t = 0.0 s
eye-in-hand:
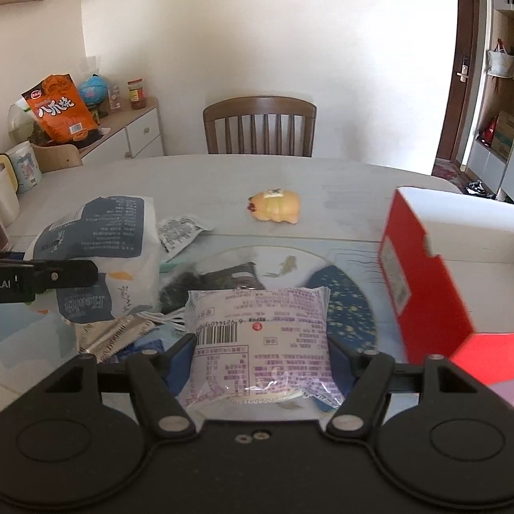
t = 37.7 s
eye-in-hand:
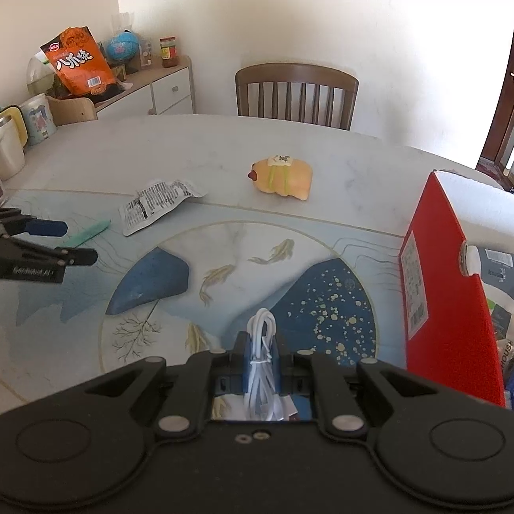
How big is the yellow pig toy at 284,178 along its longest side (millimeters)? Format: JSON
{"answer_mm": 73}
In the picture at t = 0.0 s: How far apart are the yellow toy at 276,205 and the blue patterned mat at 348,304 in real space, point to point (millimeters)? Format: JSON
{"answer_mm": 173}
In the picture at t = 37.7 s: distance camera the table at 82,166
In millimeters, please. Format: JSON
{"answer_mm": 437}
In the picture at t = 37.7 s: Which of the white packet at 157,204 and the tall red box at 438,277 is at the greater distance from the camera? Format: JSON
{"answer": "white packet"}
